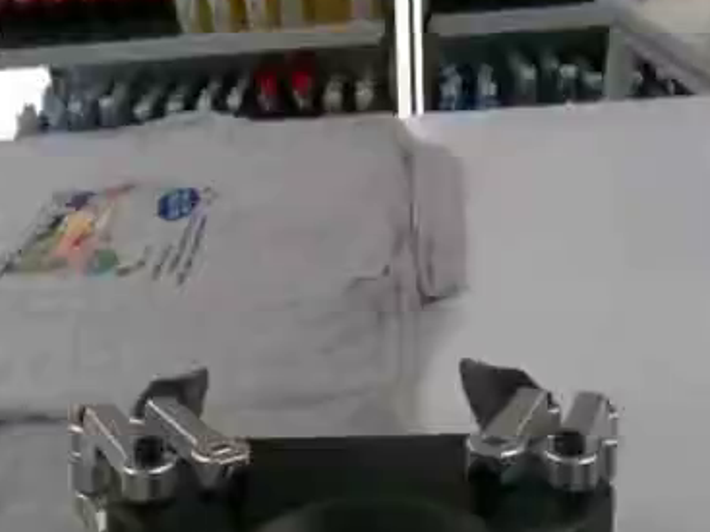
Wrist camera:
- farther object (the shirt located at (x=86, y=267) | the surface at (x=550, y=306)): The shirt located at (x=86, y=267)
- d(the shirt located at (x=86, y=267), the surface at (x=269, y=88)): 1027 millimetres
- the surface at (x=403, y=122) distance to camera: 610 millimetres
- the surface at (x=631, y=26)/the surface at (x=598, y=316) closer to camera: The surface at (x=598, y=316)
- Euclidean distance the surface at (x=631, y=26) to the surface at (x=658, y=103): 452 millimetres
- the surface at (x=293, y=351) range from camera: 344 millimetres
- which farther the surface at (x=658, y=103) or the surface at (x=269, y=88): The surface at (x=269, y=88)
